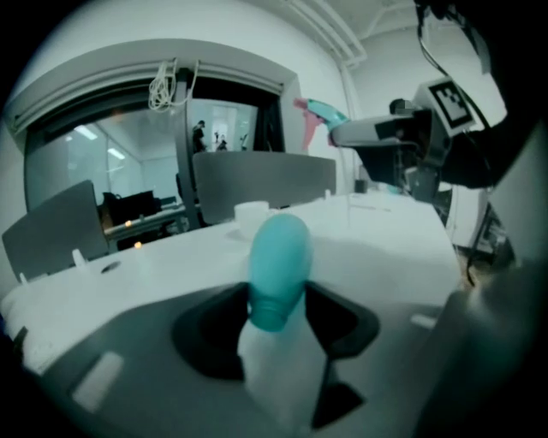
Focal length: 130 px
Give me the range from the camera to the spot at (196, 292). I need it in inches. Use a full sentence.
Measured from the camera, the spot at (196, 292) is 5.7 in away.
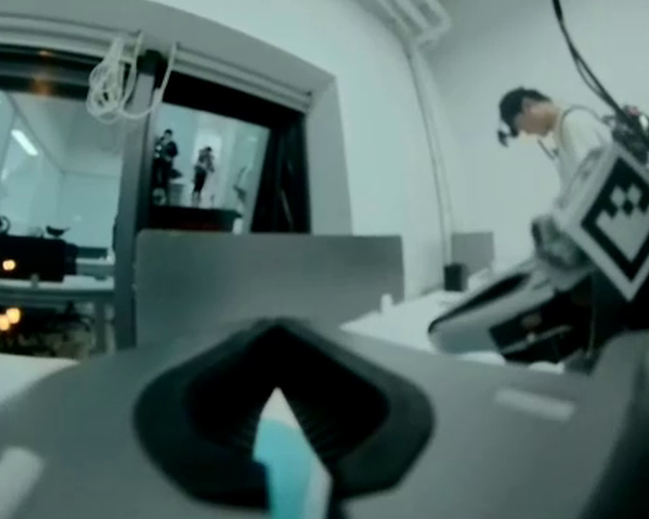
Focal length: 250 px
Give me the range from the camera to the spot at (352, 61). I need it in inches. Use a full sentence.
Measured from the camera, the spot at (352, 61) is 42.3 in away.
